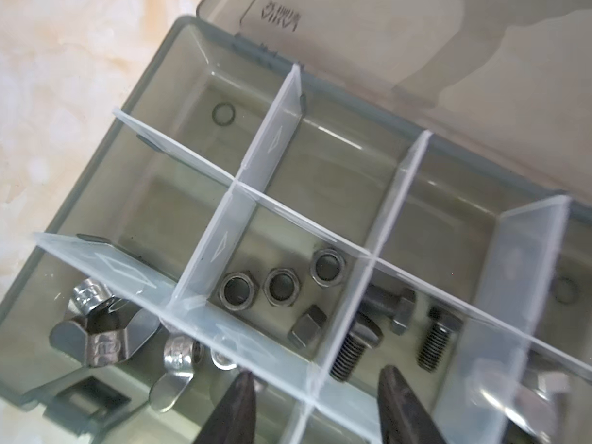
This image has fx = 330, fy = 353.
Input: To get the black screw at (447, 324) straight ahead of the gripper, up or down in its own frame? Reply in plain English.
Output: Move the gripper down.
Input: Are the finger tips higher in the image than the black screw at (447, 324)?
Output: No.
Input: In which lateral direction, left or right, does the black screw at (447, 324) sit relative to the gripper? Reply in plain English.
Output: Looks like right.
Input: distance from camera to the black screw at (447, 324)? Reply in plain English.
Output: About 18.1 cm from the camera.
